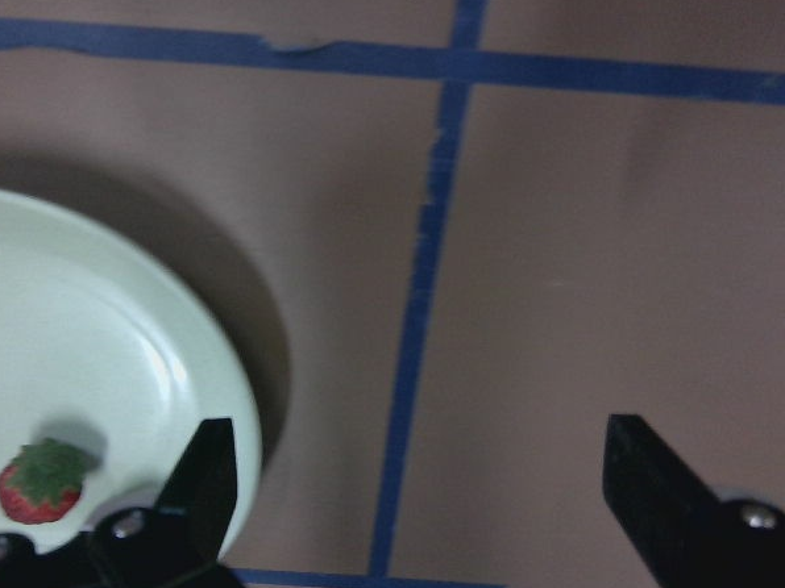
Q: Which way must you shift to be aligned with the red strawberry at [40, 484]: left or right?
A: left
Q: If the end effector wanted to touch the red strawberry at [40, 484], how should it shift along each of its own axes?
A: left 14.2 cm; down 5.4 cm; forward 6.5 cm
